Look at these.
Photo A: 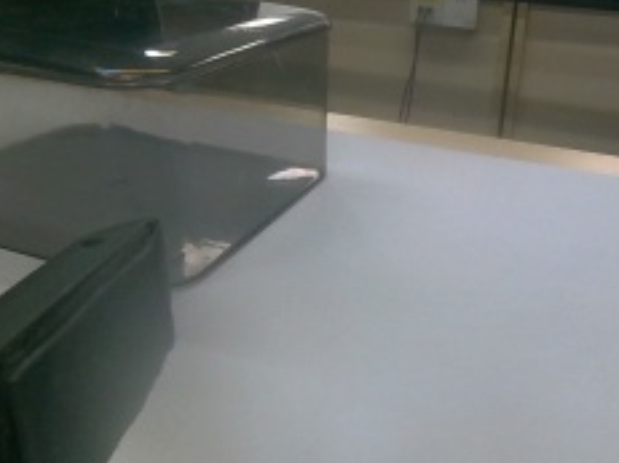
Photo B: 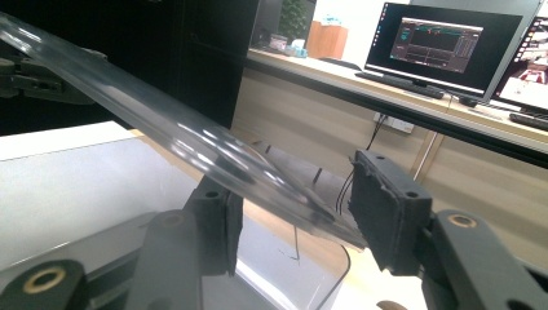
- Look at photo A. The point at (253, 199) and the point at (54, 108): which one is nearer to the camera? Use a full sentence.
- Between the point at (253, 199) and the point at (54, 108), the lens is nearest to the point at (54, 108).
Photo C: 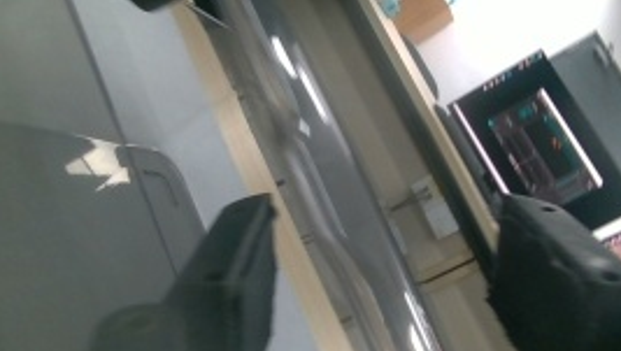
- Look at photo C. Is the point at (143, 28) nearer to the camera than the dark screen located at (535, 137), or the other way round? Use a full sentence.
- In the comparison between the dark screen located at (535, 137) and the point at (143, 28), the closer to the camera is the point at (143, 28).
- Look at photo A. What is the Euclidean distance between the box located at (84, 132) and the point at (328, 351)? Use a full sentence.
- The box located at (84, 132) and the point at (328, 351) sit about 13 centimeters from each other.
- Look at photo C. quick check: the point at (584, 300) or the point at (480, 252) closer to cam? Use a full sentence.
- Comparing the point at (584, 300) and the point at (480, 252), the smaller distance from the camera belongs to the point at (584, 300).
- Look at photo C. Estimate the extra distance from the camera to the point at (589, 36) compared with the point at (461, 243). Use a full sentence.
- With the point at (461, 243) set to zero depth, the point at (589, 36) sits at 217 centimeters.
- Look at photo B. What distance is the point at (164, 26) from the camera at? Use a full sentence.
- The point at (164, 26) lies at roughly 129 centimeters from the camera.
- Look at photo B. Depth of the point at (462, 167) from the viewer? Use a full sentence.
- From the lens, the point at (462, 167) is about 116 centimeters away.
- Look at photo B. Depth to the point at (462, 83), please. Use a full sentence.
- Looking through the camera, the point at (462, 83) is about 135 centimeters away.
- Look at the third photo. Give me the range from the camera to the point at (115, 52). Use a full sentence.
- Measured from the camera, the point at (115, 52) is 23 centimeters away.
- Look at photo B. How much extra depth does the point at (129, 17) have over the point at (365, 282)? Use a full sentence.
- The depth of the point at (129, 17) exceeds that of the point at (365, 282) by 82 centimeters.
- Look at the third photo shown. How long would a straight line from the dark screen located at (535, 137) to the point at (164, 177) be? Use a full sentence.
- Measured in 3D, the distance from the dark screen located at (535, 137) to the point at (164, 177) is 156 centimeters.
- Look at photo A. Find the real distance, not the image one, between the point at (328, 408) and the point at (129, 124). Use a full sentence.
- Measured in 3D, the distance from the point at (328, 408) to the point at (129, 124) is 13 centimeters.
